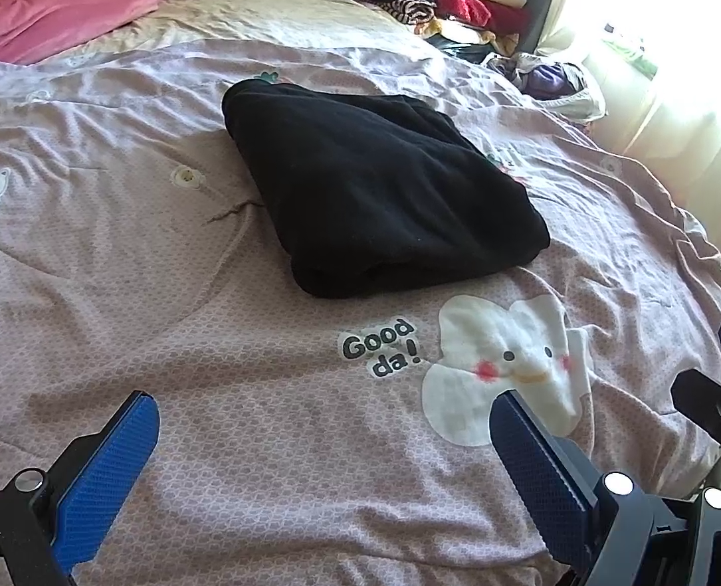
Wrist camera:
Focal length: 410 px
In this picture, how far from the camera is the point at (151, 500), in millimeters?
That's 142 mm.
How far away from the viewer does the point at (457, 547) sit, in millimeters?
169 mm or so.
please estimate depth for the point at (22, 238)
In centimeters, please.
About 22.2 cm.
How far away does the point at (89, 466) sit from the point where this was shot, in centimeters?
About 6.7 cm.
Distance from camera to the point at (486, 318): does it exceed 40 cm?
Nope
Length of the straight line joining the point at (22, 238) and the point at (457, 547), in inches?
Best guess: 13.5 in.
